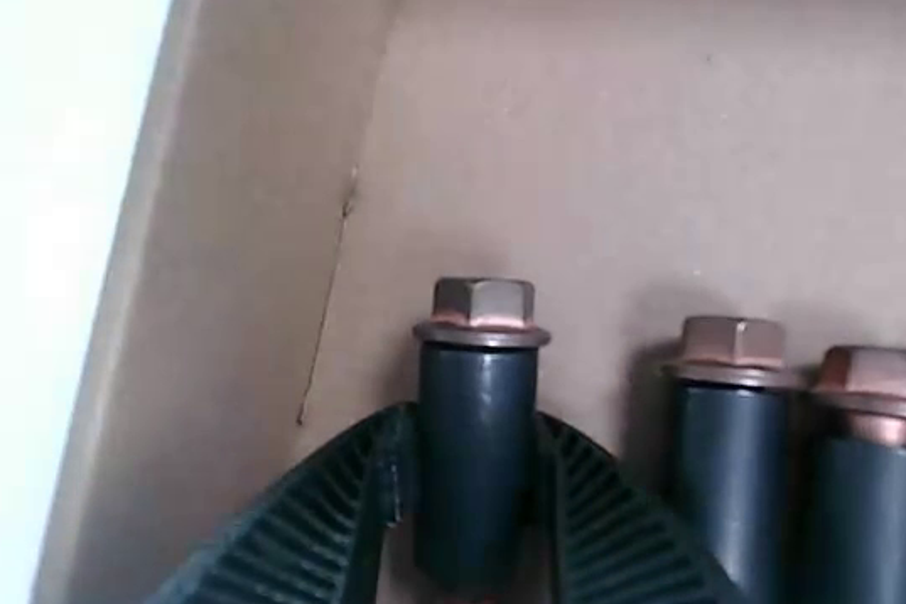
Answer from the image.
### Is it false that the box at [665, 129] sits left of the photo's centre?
Yes.

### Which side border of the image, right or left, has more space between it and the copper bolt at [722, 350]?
Left.

